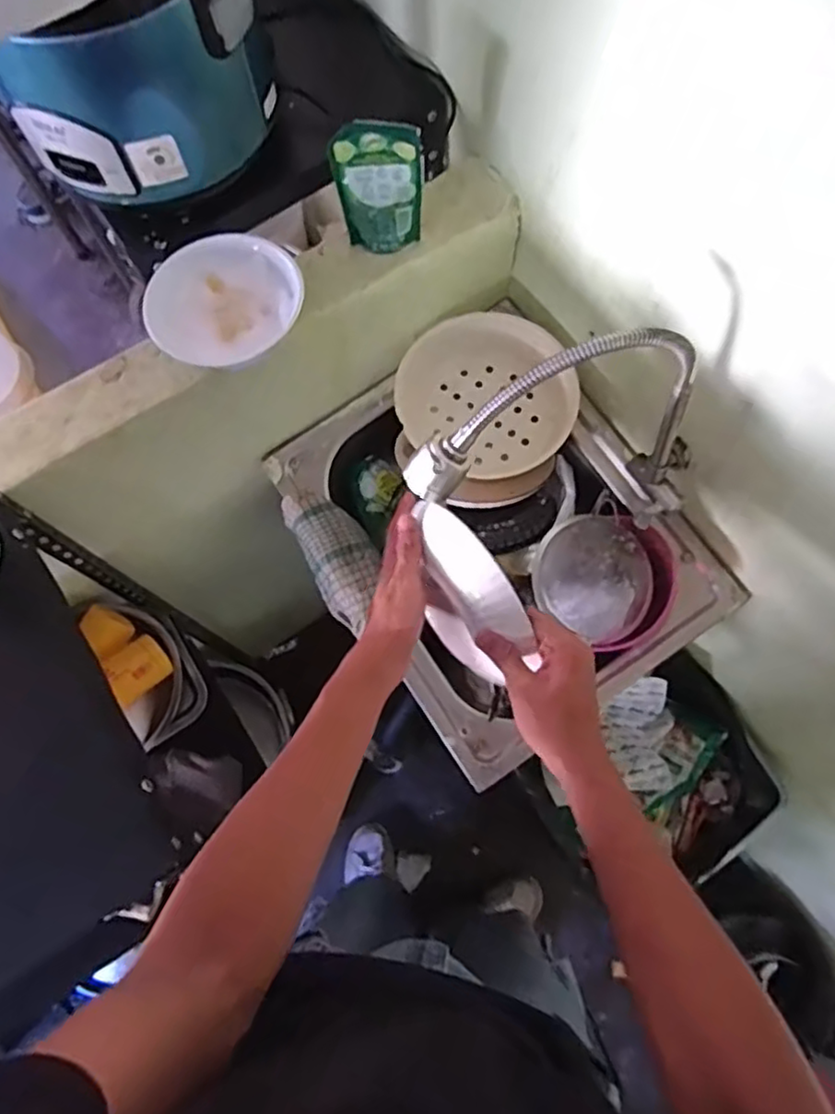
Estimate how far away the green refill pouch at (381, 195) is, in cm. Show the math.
Edges: (375, 120), (375, 253)
Actual span ≈ 13.5 cm
Span in the image = 253 - 120 = 133 px
Focal length ≈ 660 px
Distance from the camera = focal length × actual span / span in the image = 660 × 13.5 / 133 = 67.0 cm
